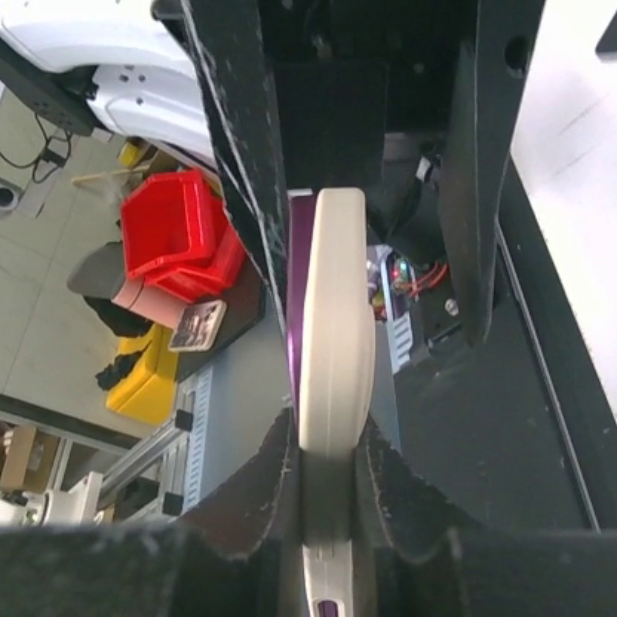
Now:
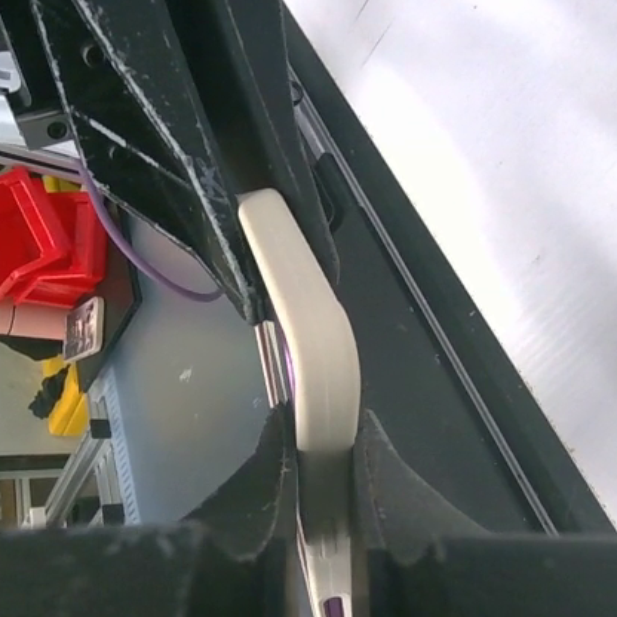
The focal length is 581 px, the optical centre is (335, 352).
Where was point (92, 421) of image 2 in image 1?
[178, 411]
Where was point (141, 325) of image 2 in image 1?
[255, 339]
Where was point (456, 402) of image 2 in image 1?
[571, 509]
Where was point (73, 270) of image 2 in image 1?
[210, 271]
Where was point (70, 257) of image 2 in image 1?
[212, 259]
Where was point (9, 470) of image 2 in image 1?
[59, 428]
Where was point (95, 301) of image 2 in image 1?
[219, 305]
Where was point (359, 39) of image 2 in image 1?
[557, 151]
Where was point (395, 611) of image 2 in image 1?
on the gripper
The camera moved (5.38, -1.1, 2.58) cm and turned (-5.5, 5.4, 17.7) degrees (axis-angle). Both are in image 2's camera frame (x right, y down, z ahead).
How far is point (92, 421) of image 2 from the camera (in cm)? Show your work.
In image 1: (178, 411)
Lens distortion: small
With the camera's turn undone = (178, 411) rotated by (5.5, -5.4, -17.7) degrees = (138, 411)
Parallax in x = 138 - 92 = 46 px
Pixels from centre = 138 - 335 = -197 px
Depth = (focal length · move right - pixels from centre · move ahead) / parallax = (581 · 5.38 - (-197) · 2.58) / 46 = (3125.78 - (-508.26)) / 46 = 3634.04 / 46 = 79.0 cm
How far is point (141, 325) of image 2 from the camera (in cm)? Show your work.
In image 1: (255, 339)
Lens distortion: small
With the camera's turn undone = (255, 339) rotated by (5.5, -5.4, -17.7) degrees = (190, 317)
Parallax in x = 190 - 141 = 49 px
Pixels from centre = 190 - 335 = -145 px
Depth = (focal length · move right - pixels from centre · move ahead) / parallax = (581 · 5.38 - (-145) · 2.58) / 49 = (3125.78 - (-374.1)) / 49 = 3499.88 / 49 = 71.4 cm
